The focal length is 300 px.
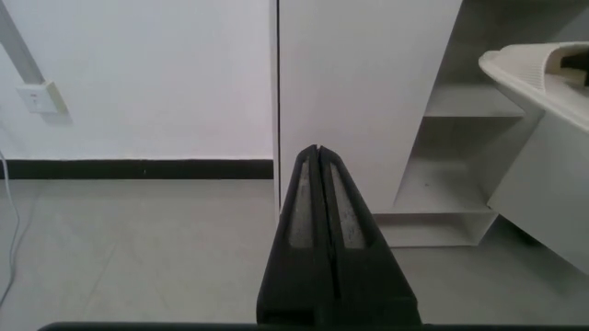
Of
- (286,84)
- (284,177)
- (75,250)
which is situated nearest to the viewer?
(286,84)

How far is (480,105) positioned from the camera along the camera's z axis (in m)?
0.45

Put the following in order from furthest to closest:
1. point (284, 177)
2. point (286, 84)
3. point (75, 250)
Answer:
point (75, 250)
point (284, 177)
point (286, 84)

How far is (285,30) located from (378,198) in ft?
0.96

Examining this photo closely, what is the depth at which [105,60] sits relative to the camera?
1.700ft

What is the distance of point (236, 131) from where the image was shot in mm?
608

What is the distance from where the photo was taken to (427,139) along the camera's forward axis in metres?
0.62

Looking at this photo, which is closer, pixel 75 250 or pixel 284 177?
pixel 284 177

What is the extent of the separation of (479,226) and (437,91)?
270 mm

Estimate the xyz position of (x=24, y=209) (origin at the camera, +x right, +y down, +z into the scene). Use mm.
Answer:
(-543, 83, 604)

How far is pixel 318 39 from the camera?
317 millimetres

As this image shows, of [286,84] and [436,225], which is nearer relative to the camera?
[286,84]

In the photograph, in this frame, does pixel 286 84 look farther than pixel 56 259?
No

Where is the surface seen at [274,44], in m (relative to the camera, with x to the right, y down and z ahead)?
(-0.018, -0.132, 0.318)

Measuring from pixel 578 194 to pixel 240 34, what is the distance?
540 mm

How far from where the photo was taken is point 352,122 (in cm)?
38.4

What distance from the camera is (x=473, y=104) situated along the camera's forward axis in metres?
0.46

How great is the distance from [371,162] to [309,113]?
0.402 ft

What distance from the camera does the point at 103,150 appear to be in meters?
0.62

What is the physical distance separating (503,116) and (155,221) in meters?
0.65

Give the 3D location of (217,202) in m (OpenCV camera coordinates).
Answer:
(-0.155, 0.072, 0.627)

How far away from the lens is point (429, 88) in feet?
1.18

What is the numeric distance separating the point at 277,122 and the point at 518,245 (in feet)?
1.84
